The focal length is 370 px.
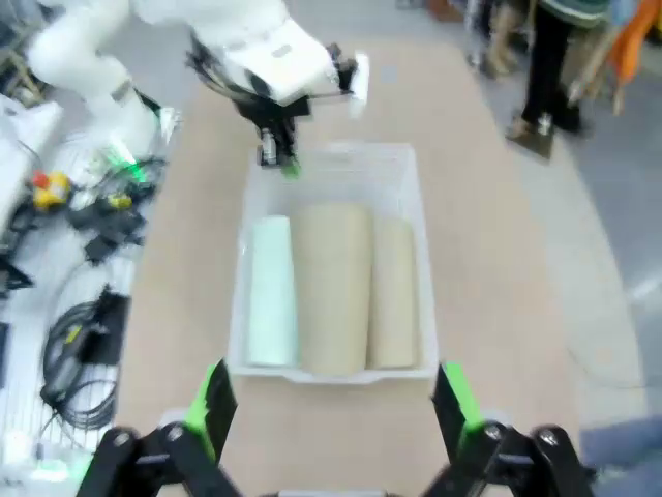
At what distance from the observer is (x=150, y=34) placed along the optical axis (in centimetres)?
239.2

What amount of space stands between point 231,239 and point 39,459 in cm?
52.7

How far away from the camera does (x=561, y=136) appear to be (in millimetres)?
1752

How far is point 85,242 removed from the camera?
0.683 m

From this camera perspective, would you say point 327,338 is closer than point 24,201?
Yes

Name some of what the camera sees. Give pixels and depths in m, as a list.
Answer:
- basket (331, 165): 0.487 m
- mint cup (274, 290): 0.383 m

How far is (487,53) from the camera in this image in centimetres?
197.0

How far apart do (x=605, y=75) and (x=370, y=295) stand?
2986 millimetres

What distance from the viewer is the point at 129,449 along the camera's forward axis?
0.258ft

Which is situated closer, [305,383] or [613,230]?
[305,383]

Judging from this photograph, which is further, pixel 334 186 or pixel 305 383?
pixel 334 186

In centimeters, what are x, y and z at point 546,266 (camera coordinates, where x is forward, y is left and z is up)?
(48.3, -30.7, -0.6)

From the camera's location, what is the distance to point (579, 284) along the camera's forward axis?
1.360 metres

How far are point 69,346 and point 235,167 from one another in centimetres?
42.6

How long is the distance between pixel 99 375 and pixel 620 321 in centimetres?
179.5

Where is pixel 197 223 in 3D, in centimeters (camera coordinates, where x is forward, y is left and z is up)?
(52.5, 19.9, 5.7)

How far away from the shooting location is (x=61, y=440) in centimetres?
49.0

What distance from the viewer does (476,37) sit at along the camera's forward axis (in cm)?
220.1
